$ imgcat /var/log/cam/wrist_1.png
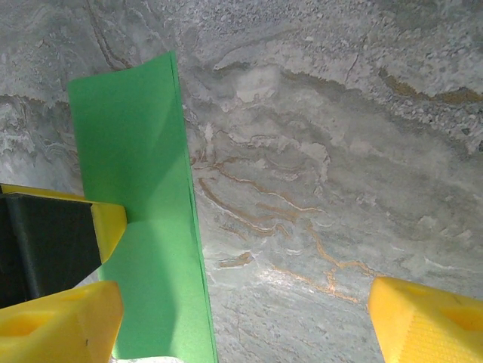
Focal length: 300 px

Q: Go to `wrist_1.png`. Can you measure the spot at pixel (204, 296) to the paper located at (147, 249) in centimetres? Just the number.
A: 5.4
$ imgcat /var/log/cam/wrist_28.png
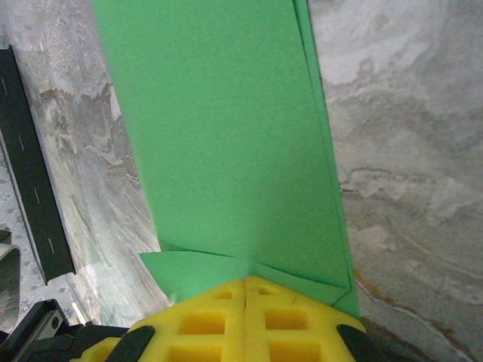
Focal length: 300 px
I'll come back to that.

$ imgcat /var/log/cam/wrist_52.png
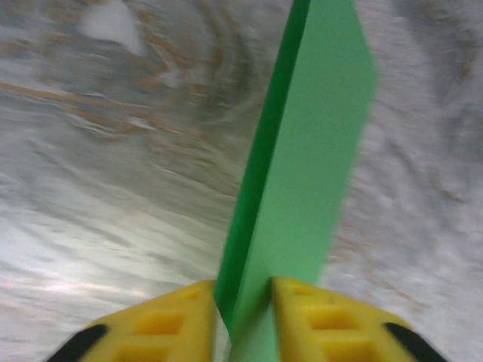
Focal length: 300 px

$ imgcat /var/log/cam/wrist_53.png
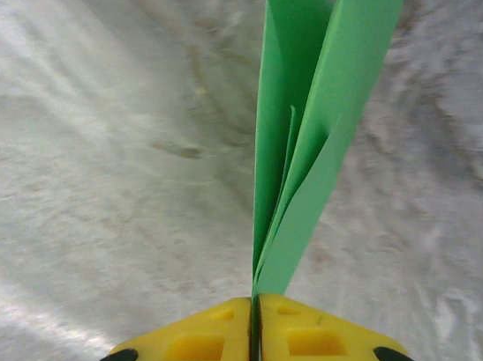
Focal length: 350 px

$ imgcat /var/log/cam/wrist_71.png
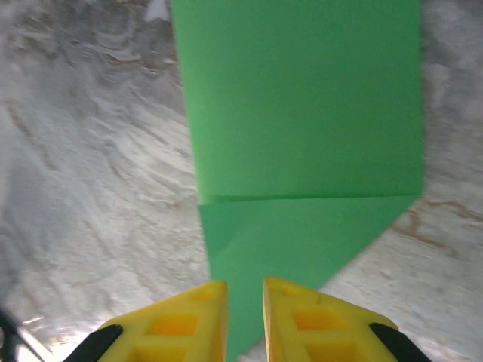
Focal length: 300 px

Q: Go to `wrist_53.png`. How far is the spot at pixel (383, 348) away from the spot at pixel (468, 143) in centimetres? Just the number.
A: 24.4
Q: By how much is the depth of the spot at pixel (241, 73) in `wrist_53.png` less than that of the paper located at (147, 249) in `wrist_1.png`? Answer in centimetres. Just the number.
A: 3.0
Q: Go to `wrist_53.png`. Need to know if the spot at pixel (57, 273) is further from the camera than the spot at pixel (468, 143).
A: No.
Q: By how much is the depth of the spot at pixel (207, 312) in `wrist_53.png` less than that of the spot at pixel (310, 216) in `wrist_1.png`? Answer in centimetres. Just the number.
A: 5.4
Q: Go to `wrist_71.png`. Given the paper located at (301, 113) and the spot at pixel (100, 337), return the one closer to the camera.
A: spot at pixel (100, 337)
